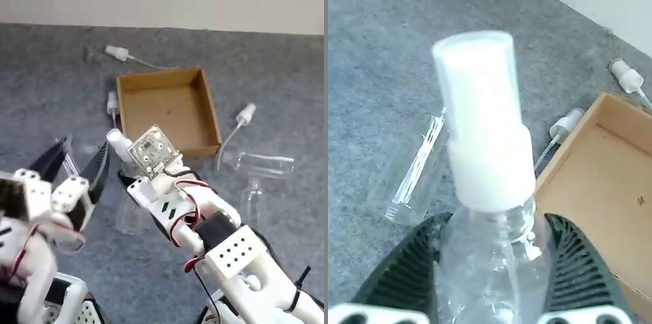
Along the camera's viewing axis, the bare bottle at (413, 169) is 28.2 centimetres out.
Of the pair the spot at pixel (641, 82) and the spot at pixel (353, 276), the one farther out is the spot at pixel (641, 82).
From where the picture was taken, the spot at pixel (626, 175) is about 28.7 centimetres away.
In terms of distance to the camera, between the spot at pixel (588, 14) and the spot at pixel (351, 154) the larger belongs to the spot at pixel (588, 14).
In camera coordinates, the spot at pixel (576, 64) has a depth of 36.9 centimetres.
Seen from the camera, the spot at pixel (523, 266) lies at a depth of 9.9 centimetres.
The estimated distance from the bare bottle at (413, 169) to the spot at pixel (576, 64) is 23.3 centimetres.
